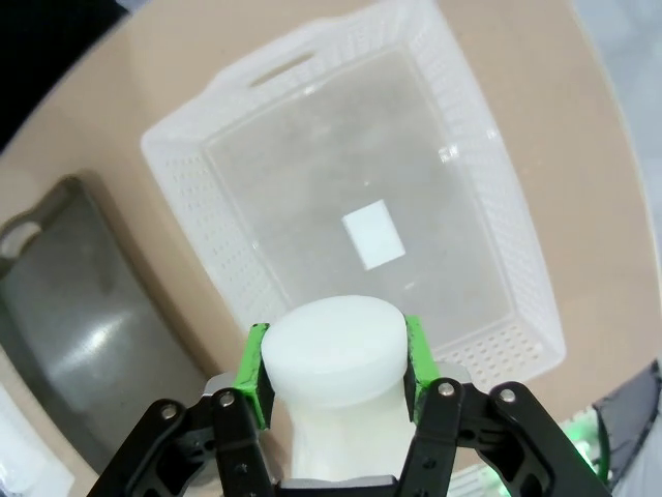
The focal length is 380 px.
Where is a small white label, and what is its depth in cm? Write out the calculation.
Position in the image: (368, 225)
Endpoints: (361, 208), (385, 262)
Apparent span = sqrt((385 - 361)^2 + (262 - 208)^2) = 59 px
True span ≈ 5.0 cm
Distance = focal length * true span / apparent span = 380 * 5.0 / 59 = 32.2 cm
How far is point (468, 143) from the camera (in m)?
0.26
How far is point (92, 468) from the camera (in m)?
0.39
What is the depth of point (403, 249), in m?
0.31
